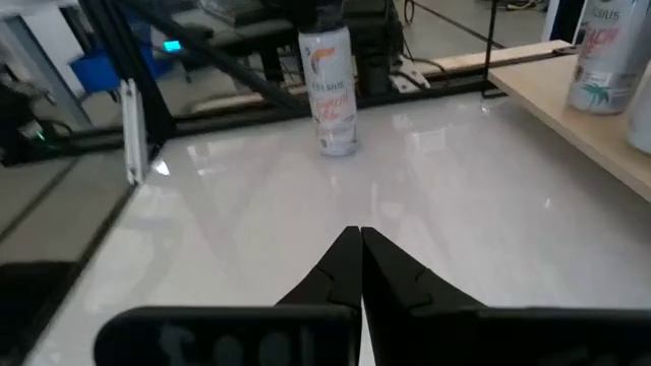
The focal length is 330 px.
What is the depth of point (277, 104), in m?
0.527
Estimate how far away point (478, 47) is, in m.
2.887
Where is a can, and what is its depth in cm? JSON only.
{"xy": [327, 56], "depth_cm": 35.4}
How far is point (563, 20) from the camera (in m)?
2.063
